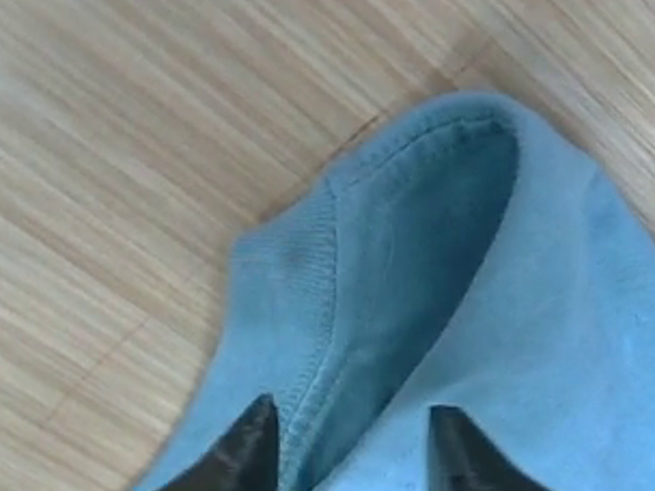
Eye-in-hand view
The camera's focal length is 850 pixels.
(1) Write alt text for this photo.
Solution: A close-up from above of crumpled blue fabric on a wood-grain surface, with two dark gripper tips at the bottom edge.
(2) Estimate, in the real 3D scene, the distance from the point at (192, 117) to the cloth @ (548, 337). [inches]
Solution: 3.3 inches
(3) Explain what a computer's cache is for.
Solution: A cache keeps recently or frequently used data close at hand so that the computer can get it more quickly.
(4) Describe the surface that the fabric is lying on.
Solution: It is a light brown surface with a streaky wood grain running diagonally.
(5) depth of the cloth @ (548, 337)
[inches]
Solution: 6.7 inches
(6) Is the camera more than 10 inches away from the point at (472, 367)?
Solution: No
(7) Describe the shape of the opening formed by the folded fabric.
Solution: It is a long, narrow opening that is rounded at the top and tapers toward the bottom.
